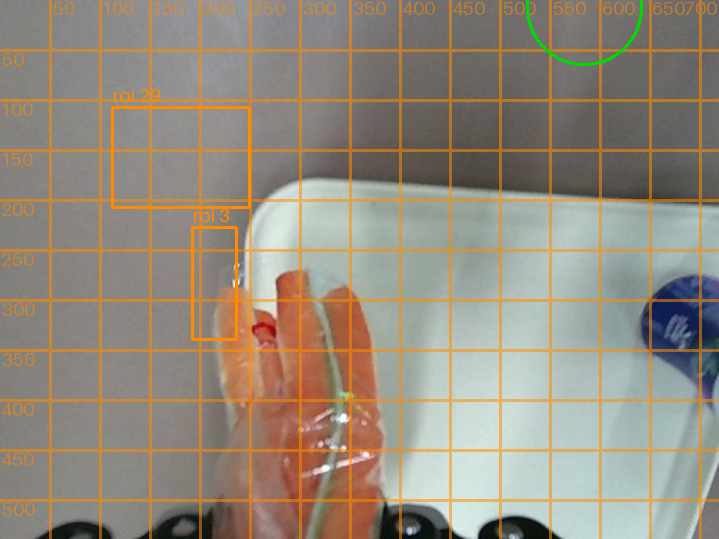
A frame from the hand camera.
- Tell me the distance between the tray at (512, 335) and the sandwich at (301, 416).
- 200 millimeters
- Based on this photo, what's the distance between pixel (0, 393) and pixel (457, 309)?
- 242 millimeters
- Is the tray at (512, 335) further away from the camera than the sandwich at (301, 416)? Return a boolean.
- True
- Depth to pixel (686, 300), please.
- 286 millimeters
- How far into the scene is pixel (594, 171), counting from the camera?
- 282 millimeters
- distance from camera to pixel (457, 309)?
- 300 millimeters
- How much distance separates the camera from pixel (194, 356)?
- 302 millimeters
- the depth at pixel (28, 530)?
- 333 millimeters
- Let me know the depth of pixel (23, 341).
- 293 millimeters
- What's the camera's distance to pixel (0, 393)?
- 302 millimeters
